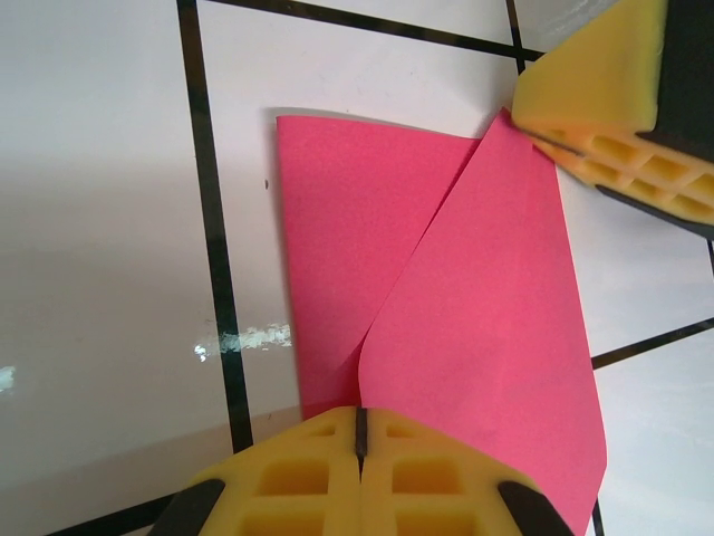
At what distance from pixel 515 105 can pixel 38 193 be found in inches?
4.56

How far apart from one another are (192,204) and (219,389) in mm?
36

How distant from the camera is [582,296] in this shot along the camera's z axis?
139mm

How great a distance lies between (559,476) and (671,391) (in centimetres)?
6.6

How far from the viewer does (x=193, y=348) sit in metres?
0.08

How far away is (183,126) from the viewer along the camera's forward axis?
3.41 inches

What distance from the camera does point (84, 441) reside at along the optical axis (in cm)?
7.3

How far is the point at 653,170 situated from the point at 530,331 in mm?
51

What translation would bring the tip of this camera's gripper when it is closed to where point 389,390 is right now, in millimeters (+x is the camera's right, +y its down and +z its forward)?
(7, -7, 8)

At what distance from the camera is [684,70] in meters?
0.09

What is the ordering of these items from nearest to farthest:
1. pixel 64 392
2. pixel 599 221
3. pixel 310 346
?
pixel 64 392
pixel 310 346
pixel 599 221

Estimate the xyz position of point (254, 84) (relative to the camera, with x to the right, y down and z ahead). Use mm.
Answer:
(-22, -40, 95)

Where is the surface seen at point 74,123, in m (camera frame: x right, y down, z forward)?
(-0.050, -0.026, 0.078)

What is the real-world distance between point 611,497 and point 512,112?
0.396 ft

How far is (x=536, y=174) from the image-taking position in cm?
13.4

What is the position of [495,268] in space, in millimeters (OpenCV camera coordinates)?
(39, -1, 122)

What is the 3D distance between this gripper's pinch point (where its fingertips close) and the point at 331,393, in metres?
0.01

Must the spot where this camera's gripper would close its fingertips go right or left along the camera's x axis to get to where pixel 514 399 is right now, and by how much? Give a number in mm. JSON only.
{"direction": "right", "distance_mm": 42}

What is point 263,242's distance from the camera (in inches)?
3.62

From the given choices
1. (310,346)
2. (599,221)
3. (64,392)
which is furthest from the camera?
(599,221)

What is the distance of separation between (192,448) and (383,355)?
0.04m

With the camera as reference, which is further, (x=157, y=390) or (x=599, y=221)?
(x=599, y=221)

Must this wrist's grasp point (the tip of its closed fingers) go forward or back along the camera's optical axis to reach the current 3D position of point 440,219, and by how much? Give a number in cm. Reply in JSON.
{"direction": "forward", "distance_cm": 2.1}

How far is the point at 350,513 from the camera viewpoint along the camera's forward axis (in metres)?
0.06

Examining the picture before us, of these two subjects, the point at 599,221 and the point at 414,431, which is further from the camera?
the point at 599,221

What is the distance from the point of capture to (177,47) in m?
0.09

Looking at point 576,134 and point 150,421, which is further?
point 576,134
